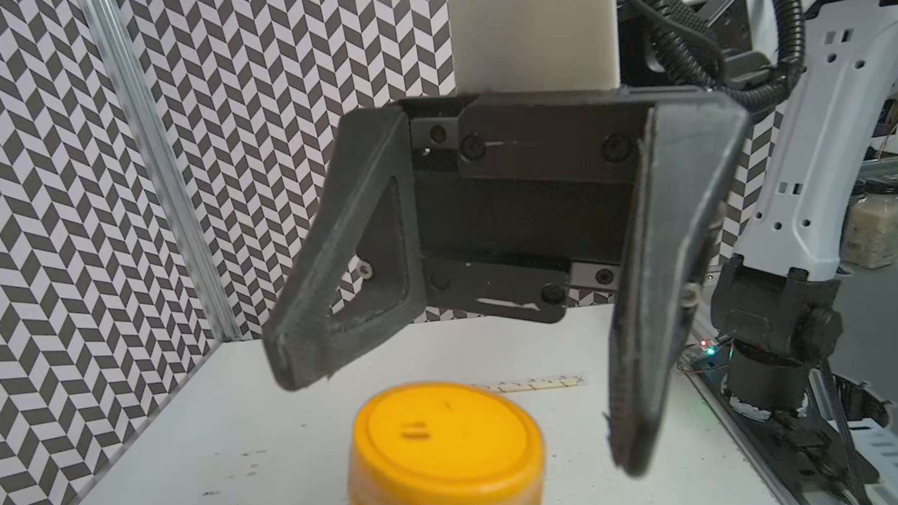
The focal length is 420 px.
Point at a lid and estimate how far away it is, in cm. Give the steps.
Position in the image: (449, 445)
Edges: (354, 444), (542, 444)
Apparent size = 542 - 354 = 188 px
True size: about 3.0 cm
Depth = focal length * true size / apparent size = 420 * 3.0 / 188 = 6.7 cm
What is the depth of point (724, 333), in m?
0.384
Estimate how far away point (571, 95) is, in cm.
12.2
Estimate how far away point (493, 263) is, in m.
0.142
